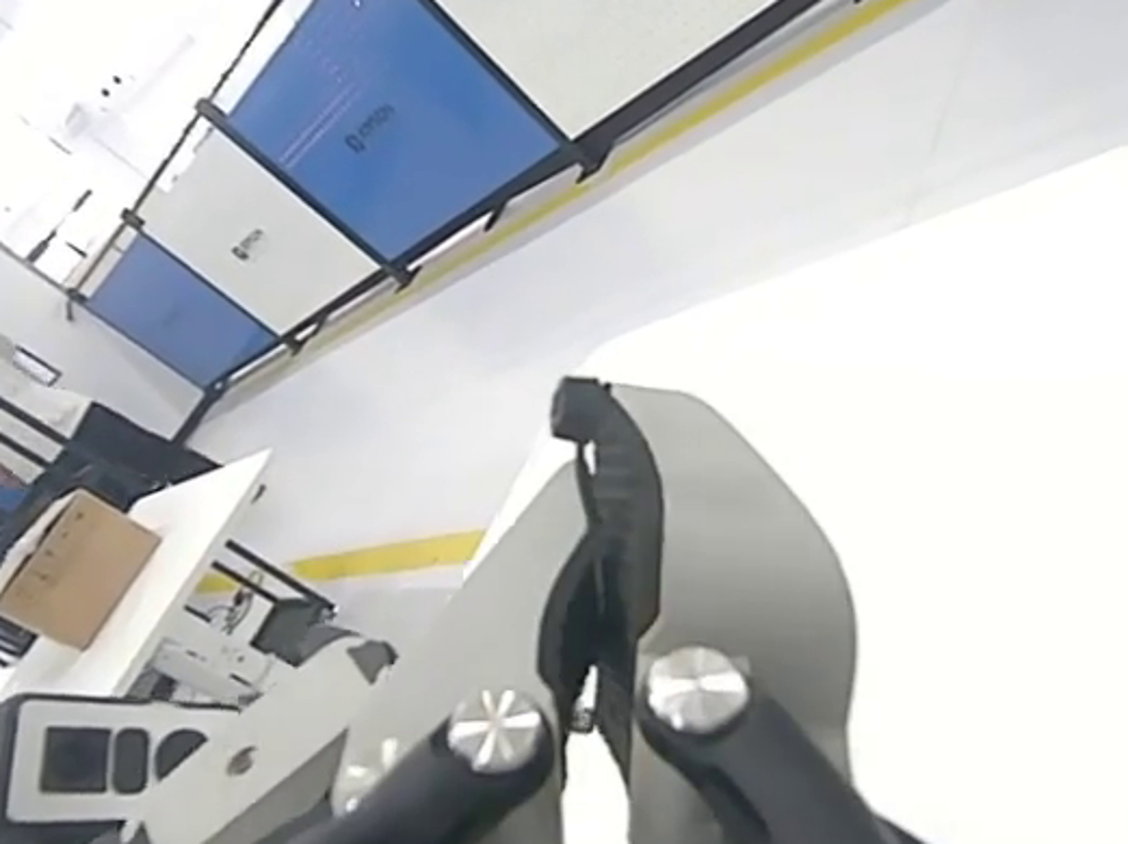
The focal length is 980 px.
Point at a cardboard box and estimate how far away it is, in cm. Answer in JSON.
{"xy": [76, 561], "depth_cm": 166.0}
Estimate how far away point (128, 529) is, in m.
1.705
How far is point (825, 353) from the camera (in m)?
0.529
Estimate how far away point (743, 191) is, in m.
2.295
